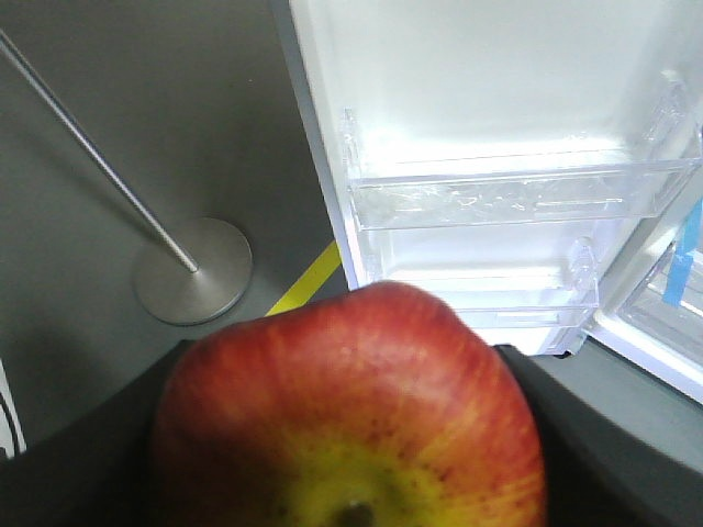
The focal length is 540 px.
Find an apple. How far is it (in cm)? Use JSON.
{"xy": [357, 408], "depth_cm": 8.1}
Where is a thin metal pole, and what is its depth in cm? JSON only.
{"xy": [55, 104], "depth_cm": 82.5}
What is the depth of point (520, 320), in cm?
72.4
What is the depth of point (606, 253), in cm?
63.6
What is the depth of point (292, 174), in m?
1.398
